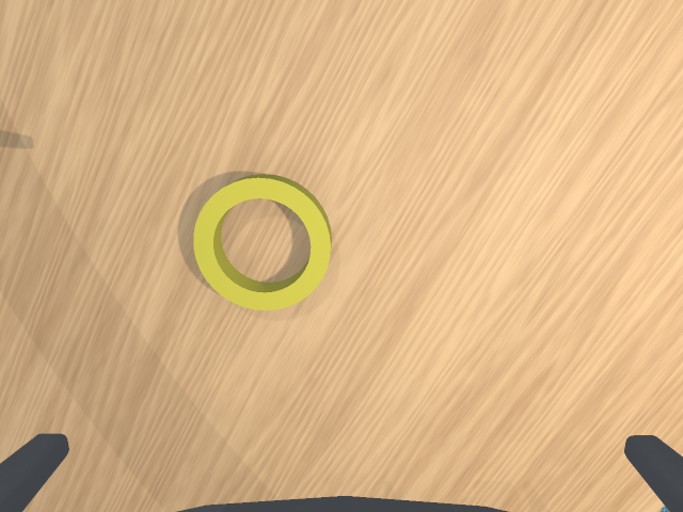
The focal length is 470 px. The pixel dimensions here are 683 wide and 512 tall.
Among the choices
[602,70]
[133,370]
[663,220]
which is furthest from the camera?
[133,370]

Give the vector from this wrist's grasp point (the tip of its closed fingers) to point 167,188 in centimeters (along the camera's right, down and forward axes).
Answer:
(-14.1, -9.0, 29.0)

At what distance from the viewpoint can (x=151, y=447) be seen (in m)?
0.451

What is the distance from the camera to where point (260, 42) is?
34.8 cm

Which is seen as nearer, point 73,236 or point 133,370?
point 73,236

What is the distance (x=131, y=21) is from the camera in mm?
345

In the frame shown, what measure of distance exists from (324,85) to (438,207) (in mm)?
129

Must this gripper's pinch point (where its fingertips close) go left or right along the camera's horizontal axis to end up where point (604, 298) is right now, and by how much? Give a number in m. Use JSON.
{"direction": "right", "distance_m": 0.223}

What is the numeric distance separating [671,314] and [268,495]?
405 mm

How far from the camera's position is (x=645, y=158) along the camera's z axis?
1.211 feet

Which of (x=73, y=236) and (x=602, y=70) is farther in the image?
(x=73, y=236)

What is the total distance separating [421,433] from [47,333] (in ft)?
1.146

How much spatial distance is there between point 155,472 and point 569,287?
42.0cm

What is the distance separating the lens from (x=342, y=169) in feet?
1.227

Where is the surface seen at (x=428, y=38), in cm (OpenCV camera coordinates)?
(6.4, -15.9, 34.6)

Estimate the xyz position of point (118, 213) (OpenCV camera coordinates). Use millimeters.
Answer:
(-182, -34, 387)

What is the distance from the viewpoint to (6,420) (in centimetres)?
44.4

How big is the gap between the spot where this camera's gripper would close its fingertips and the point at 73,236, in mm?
380

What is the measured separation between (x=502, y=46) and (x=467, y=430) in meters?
0.330

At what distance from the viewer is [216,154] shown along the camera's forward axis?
37.2cm

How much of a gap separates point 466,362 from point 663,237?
7.49 inches

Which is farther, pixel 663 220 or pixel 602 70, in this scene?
pixel 663 220

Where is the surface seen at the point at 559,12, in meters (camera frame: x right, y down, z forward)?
(0.157, -0.175, 0.340)

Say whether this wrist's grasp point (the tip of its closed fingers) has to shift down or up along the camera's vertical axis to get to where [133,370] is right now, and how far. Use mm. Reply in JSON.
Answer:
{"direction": "down", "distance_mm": 68}

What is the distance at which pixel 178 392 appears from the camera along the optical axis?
43.4 cm

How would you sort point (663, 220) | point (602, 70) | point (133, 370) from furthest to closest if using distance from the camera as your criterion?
1. point (133, 370)
2. point (663, 220)
3. point (602, 70)

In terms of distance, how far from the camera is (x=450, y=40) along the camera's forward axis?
1.137 feet
